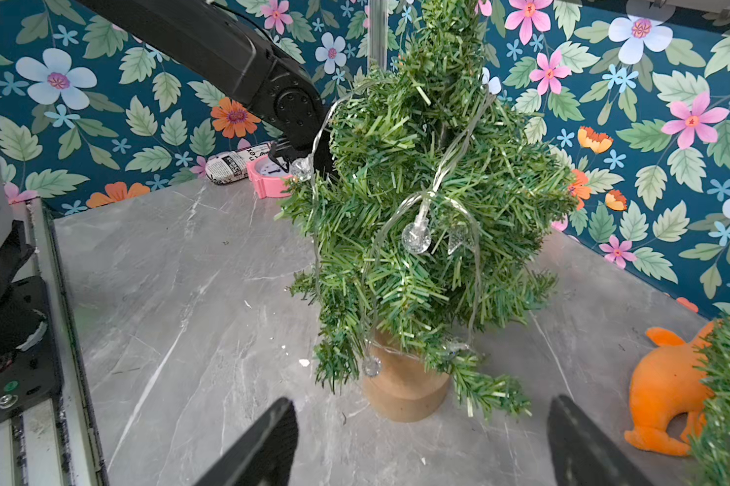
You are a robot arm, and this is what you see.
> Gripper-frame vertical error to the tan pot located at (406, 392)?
down: 21.3 centimetres
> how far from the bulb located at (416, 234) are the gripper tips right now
approx. 10.7 centimetres
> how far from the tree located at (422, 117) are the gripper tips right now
approx. 15.5 centimetres
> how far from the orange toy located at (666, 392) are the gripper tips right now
approx. 42.6 centimetres
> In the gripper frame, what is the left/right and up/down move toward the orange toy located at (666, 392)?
right: 28.7 centimetres and down: 24.2 centimetres
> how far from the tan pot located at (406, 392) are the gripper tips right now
approx. 27.6 centimetres
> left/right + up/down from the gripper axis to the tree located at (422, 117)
right: 0.4 centimetres and up: 5.3 centimetres
